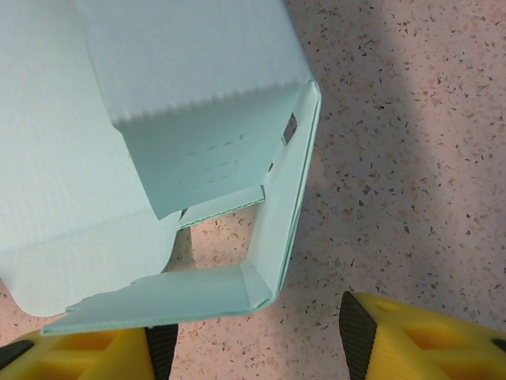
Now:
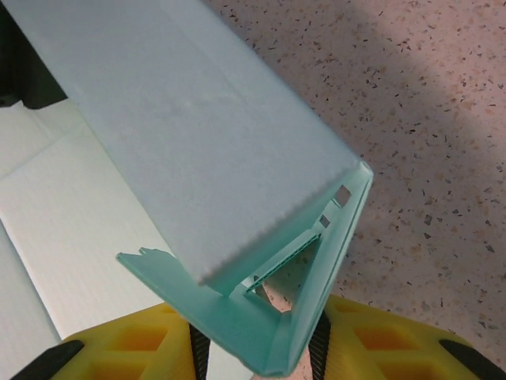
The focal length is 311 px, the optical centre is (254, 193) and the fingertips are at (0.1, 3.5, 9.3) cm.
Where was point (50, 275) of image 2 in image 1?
out of view
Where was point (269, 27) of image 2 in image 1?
out of view
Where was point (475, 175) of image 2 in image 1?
[418, 164]
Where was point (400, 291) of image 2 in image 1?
[321, 244]
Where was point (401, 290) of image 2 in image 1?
[322, 244]
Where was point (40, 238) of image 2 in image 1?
out of view
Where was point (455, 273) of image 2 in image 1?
[371, 241]
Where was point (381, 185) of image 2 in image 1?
[337, 146]
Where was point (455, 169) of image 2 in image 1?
[404, 154]
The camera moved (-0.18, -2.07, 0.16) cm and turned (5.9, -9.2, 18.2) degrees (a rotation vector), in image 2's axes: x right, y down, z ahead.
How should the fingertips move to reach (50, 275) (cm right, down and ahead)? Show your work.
In image 1: out of view, so can't triangulate
Depth ~ 19.0 cm
Right of the camera ~ -12.6 cm
Down from the camera ~ 5.1 cm
From the fingertips = (right, down, depth) - fingertips = (-12.6, 5.1, 19.0) - (0.1, 3.5, 9.3) = (-12.7, 1.6, 9.7) cm
Between the fingers? no
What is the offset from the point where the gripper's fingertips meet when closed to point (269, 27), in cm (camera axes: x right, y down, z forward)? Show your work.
In image 1: out of view, so can't triangulate
Depth ~ 18.2 cm
Right of the camera = (x - centre x) * depth / focal length = (269 - 254) * 18.2 / 311 = 0.9 cm
Down from the camera = (y - centre y) * depth / focal length = (27 - 193) * 18.2 / 311 = -9.7 cm
From the fingertips = (right, down, depth) - fingertips = (0.9, -9.7, 18.2) - (0.1, 3.5, 9.3) = (0.8, -13.2, 8.9) cm
Between the fingers? no
